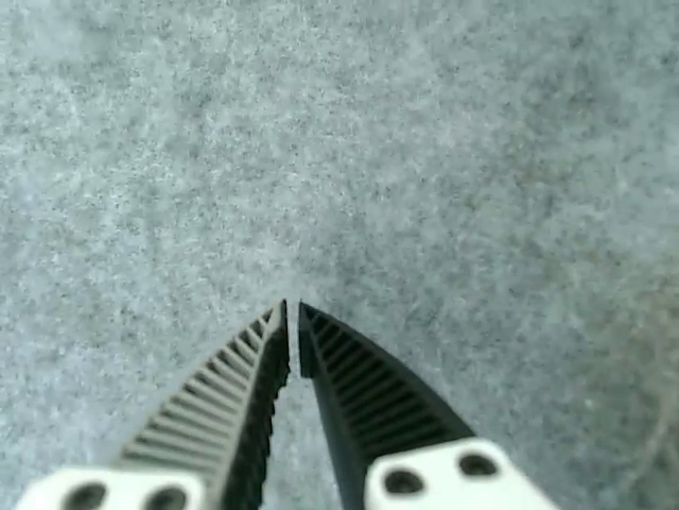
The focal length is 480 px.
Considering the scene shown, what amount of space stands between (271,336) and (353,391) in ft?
0.09

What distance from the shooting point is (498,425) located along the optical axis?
0.16 metres

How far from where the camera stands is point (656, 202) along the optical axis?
0.534 feet

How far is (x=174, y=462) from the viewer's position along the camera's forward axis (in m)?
0.08

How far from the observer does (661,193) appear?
6.41 inches

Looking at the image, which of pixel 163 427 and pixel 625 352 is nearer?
pixel 163 427

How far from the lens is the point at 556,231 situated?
0.16m

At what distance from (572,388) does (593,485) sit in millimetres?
32

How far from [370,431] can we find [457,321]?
0.277ft

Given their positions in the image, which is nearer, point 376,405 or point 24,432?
point 376,405

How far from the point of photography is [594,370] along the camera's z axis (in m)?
0.16

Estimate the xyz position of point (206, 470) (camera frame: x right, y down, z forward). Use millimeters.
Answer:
(-20, 35, 78)

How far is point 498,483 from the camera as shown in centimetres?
7.1

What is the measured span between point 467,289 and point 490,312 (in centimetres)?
1.1

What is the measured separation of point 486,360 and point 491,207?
0.05 metres

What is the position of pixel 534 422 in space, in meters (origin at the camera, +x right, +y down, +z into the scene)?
(0.067, 0.056, 0.159)

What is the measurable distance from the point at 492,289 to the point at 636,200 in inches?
2.23

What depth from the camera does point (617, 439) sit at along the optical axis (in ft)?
0.52

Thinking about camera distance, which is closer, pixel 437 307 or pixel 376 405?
pixel 376 405

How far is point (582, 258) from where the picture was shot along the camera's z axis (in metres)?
0.16

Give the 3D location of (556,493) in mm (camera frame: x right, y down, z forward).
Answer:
(74, 79, 158)
